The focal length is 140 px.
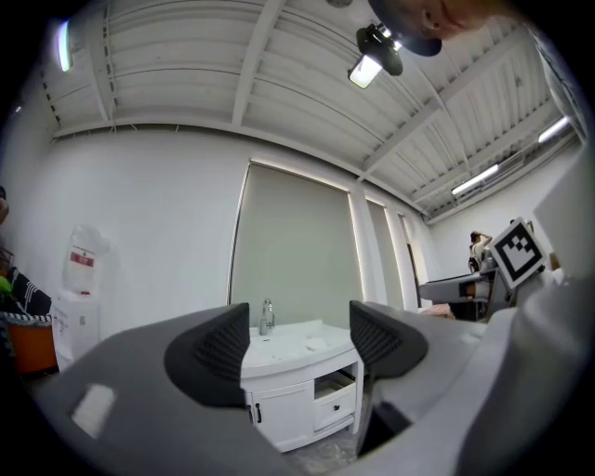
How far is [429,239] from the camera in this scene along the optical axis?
2978 mm

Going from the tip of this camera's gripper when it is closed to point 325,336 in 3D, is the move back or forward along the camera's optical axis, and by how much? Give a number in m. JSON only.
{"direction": "forward", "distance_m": 0.685}

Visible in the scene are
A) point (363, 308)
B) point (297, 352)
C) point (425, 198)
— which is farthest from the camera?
point (425, 198)

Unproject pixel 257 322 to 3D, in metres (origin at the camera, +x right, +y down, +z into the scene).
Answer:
(-0.348, 0.684, 0.988)

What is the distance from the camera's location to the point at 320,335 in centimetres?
82.9

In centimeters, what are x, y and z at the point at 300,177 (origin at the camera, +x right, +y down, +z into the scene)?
(-0.1, -83.2, 187.9)

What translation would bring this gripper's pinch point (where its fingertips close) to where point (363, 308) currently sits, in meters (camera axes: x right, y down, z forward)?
(0.031, -0.009, -0.033)

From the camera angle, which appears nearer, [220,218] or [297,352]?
[297,352]

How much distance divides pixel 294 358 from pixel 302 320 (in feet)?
2.257

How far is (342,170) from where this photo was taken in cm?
212.4

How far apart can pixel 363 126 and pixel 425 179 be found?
79.58 inches

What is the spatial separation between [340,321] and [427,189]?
3.283 m

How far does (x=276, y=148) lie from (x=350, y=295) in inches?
80.36

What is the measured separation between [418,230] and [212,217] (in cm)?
394.9

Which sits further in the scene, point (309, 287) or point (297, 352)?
point (309, 287)

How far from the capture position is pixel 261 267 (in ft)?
3.895

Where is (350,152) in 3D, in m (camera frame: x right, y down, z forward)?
(0.741, -1.261, 1.873)

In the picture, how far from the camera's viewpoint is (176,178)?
96.0cm

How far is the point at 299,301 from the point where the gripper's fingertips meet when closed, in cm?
122.4

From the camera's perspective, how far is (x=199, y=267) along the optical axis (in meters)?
0.835

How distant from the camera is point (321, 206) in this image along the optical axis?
1.813m

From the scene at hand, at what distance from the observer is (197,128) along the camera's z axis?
125.1 cm

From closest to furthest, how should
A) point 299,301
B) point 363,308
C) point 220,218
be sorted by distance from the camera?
1. point 363,308
2. point 220,218
3. point 299,301

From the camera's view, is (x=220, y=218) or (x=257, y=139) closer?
(x=220, y=218)

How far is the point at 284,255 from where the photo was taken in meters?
1.322

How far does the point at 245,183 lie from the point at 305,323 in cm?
150.5

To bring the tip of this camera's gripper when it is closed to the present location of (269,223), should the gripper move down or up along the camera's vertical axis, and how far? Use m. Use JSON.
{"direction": "up", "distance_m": 0.182}
